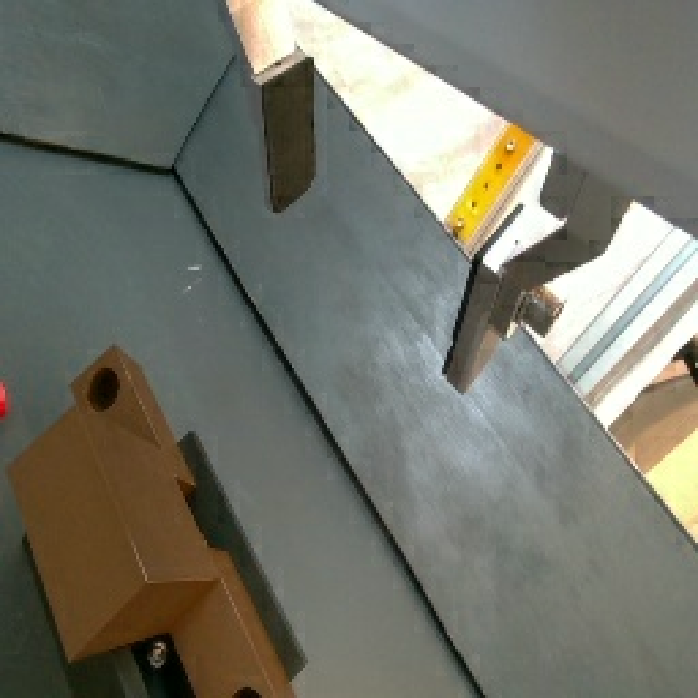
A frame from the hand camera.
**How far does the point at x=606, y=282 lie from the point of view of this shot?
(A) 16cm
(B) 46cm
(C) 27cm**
B

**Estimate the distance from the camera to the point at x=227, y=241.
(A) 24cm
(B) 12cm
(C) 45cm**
C

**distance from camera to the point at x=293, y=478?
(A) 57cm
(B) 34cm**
B

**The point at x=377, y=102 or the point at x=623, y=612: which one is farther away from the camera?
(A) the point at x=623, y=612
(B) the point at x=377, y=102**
B

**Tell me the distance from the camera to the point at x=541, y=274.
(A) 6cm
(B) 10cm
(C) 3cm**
B

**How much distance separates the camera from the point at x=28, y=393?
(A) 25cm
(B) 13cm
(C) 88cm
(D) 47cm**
A

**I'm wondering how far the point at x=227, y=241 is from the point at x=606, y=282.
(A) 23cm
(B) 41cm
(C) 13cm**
B

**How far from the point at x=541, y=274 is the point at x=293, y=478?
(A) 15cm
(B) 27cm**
B

